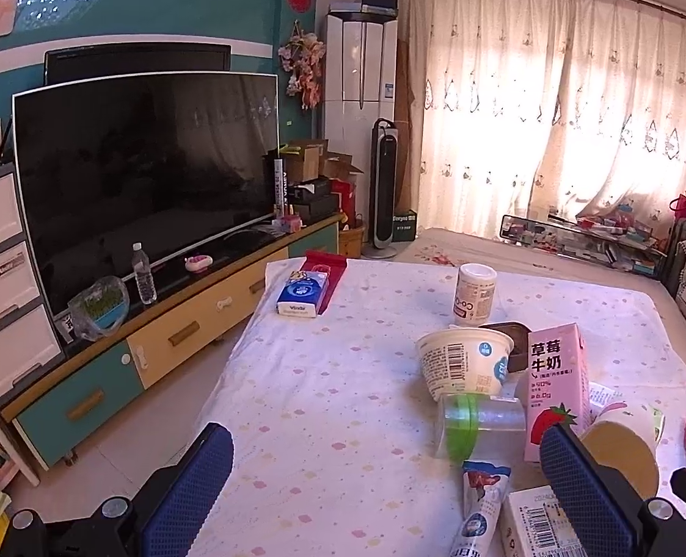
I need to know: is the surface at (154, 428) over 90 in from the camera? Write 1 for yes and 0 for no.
0
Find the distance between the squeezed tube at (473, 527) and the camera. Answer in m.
0.191 m.
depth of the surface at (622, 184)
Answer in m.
2.224 m.
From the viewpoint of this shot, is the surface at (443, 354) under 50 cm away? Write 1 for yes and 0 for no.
1
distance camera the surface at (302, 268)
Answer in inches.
23.5 in.
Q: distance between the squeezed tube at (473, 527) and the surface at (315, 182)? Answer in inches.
86.6 in.
